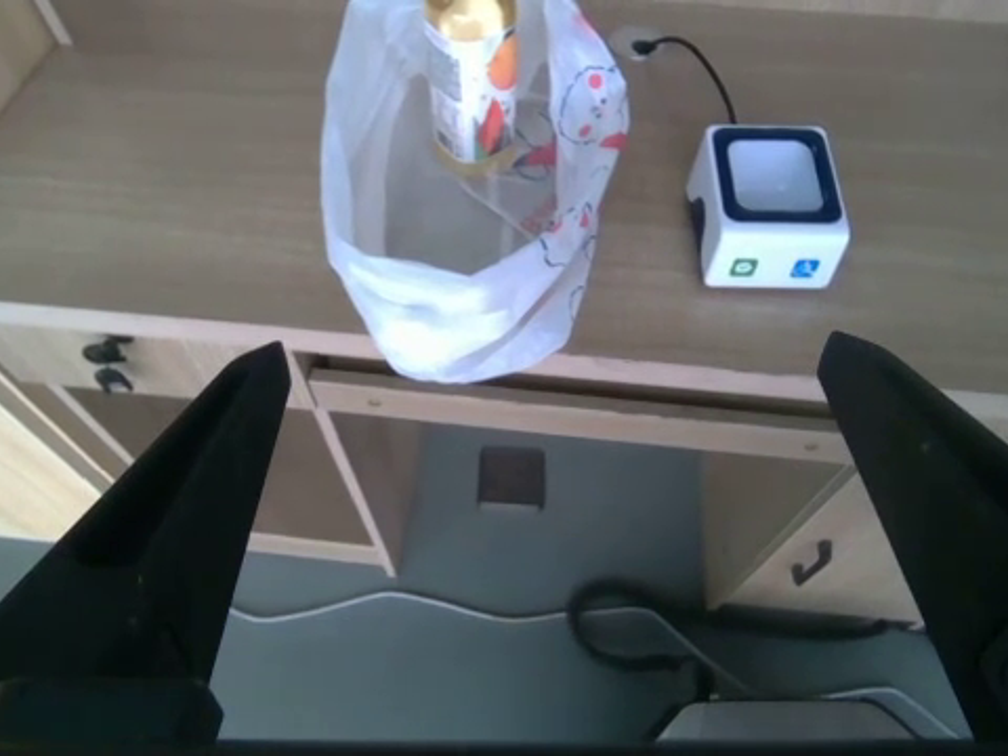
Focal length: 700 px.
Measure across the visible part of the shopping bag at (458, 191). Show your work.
Physical span ≈ 18.5 cm
Edge pixels: (322, 191), (603, 191)
Apparent span = 603 - 322 = 281 px
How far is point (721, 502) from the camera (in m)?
1.062
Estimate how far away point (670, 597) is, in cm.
111.0
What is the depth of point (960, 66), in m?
0.677
